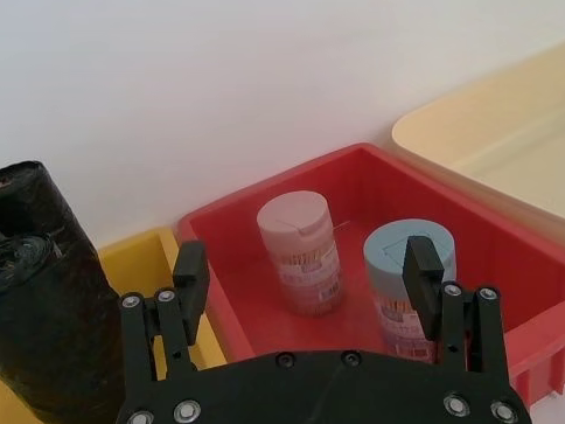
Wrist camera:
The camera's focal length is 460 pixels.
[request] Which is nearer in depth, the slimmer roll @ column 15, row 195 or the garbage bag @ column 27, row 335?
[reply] The garbage bag.
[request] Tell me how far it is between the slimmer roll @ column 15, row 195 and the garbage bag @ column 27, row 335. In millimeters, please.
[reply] 104 millimeters.
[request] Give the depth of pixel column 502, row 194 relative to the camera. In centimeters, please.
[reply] 28.7 centimeters.
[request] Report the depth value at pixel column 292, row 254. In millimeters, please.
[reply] 313 millimeters.
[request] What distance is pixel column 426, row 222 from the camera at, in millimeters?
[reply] 271 millimeters.
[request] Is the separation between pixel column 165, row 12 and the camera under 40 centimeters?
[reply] Yes.
